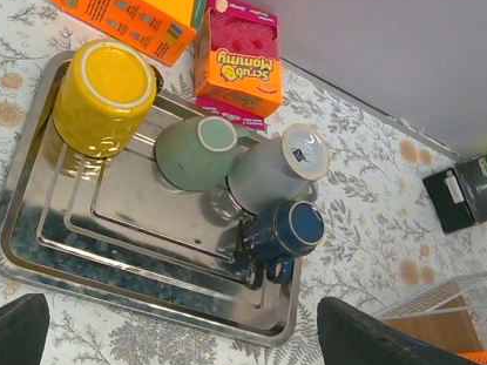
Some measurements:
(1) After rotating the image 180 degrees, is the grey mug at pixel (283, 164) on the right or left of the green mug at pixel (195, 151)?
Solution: Left
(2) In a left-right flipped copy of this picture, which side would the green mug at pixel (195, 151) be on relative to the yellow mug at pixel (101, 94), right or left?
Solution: Left
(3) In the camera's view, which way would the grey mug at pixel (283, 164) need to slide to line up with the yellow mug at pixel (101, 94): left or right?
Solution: Left
